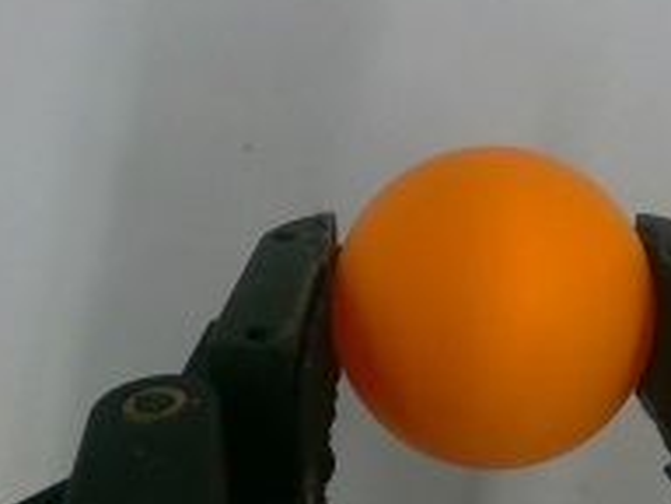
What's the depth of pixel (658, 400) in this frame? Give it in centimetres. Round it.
Roughly 8 centimetres
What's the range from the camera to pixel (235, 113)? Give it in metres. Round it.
Roughly 0.18 metres
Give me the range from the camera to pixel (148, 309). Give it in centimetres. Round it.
Roughly 19 centimetres
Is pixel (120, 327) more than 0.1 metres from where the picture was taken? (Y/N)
Y
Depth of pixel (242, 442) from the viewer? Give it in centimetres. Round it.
Roughly 7 centimetres
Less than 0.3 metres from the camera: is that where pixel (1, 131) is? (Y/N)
Y
